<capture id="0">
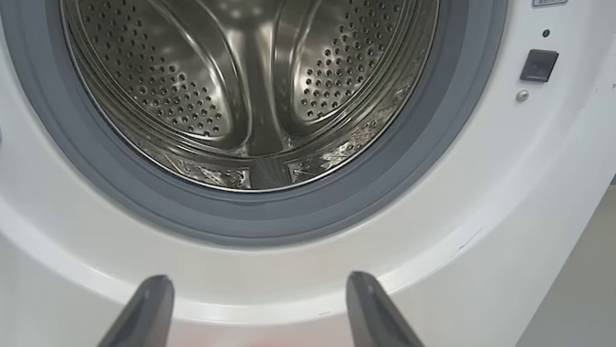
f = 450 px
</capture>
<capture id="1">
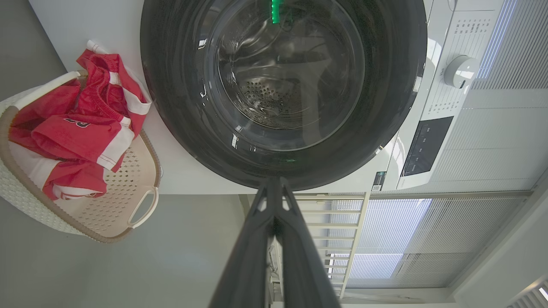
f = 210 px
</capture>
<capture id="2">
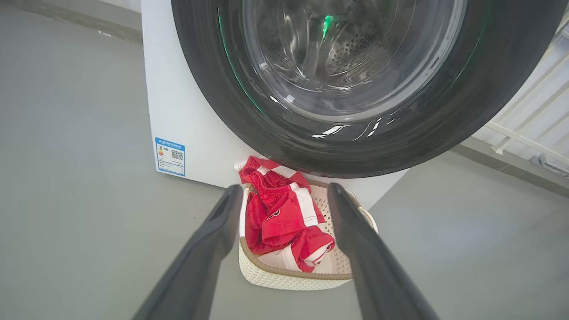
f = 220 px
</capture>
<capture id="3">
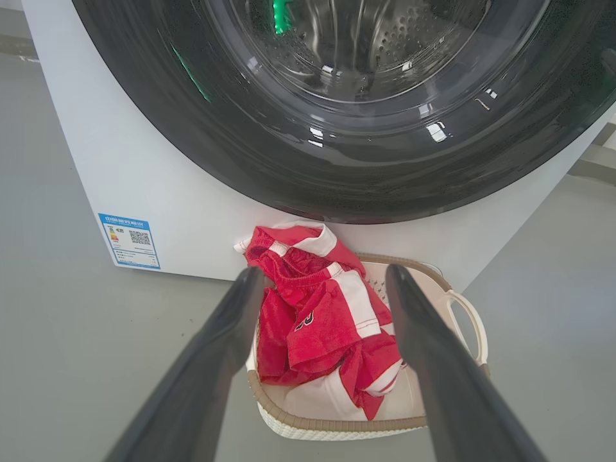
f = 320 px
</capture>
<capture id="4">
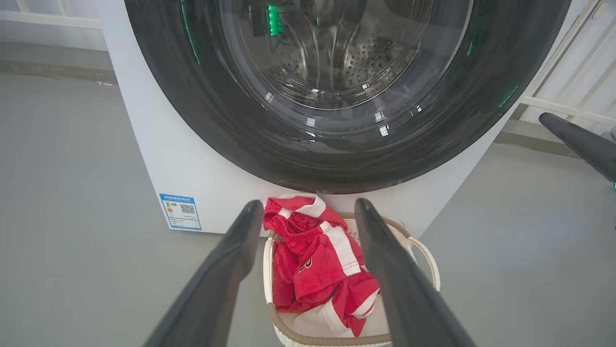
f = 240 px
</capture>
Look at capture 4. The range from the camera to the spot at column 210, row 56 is 29 cm.
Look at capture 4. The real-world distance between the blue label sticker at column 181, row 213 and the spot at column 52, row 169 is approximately 48 cm.
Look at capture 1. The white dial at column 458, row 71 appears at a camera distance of 35 cm.
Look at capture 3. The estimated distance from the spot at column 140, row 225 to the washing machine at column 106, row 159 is 11 cm.
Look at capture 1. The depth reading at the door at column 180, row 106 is 39 cm.
